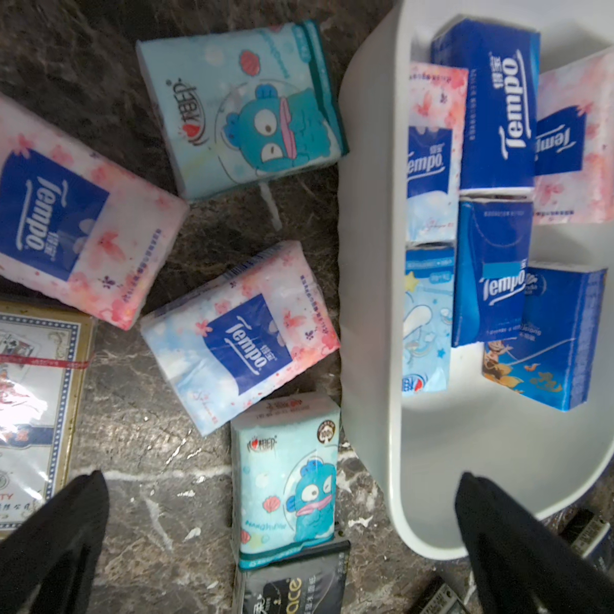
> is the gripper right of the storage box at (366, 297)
no
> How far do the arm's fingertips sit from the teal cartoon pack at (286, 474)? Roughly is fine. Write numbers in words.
seventy-two millimetres
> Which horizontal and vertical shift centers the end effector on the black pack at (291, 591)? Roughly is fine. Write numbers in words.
right one millimetre, down one hundred twenty-six millimetres
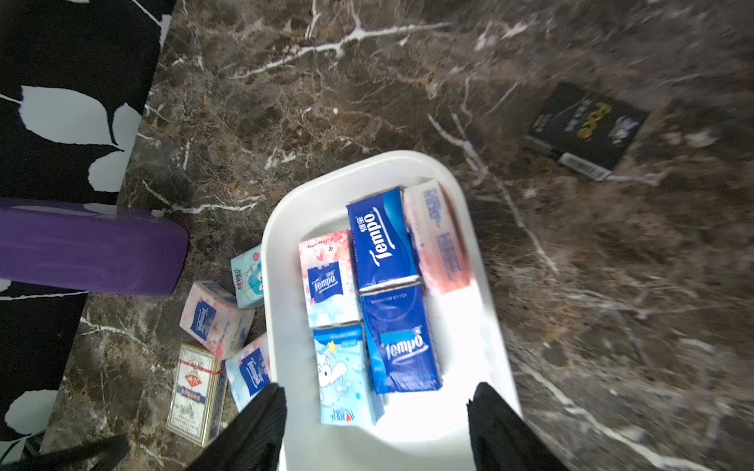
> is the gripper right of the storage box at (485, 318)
no
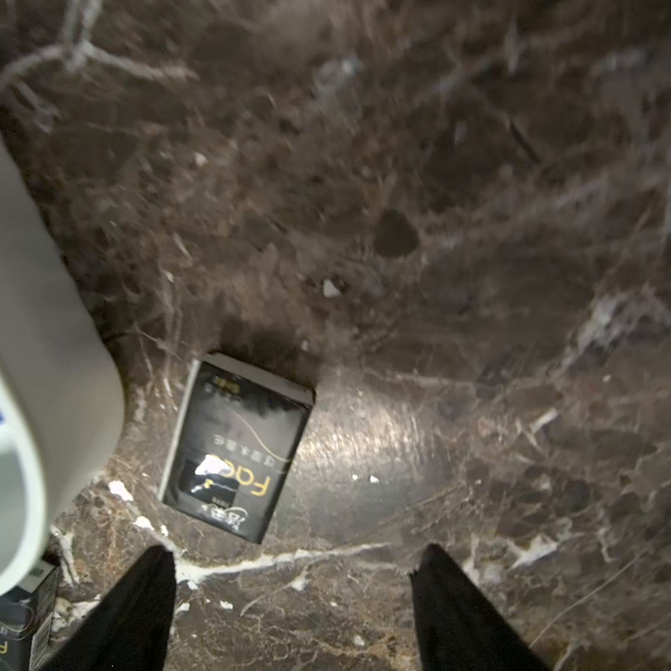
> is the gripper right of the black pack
yes
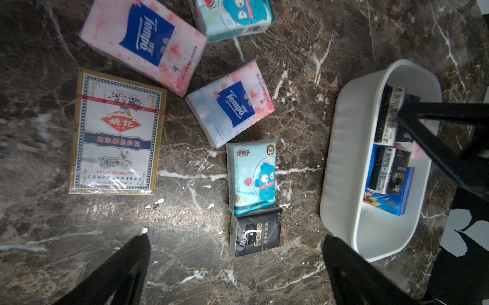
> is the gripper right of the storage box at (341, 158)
no
